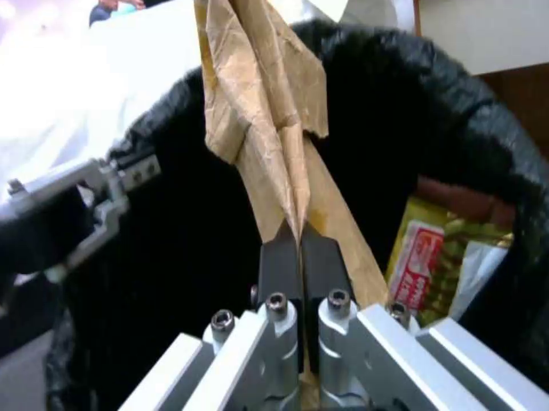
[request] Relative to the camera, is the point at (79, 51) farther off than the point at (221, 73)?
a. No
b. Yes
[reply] b. Yes
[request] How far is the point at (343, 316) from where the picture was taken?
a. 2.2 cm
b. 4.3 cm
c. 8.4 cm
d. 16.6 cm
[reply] c. 8.4 cm
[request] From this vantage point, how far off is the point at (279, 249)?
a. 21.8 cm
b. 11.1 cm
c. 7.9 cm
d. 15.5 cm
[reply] b. 11.1 cm
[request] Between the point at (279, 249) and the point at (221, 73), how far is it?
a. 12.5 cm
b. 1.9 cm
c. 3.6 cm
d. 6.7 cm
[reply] d. 6.7 cm
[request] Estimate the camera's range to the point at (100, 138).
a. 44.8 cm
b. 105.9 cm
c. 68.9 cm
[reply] a. 44.8 cm
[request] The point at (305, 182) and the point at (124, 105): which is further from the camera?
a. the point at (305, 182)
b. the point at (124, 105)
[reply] b. the point at (124, 105)
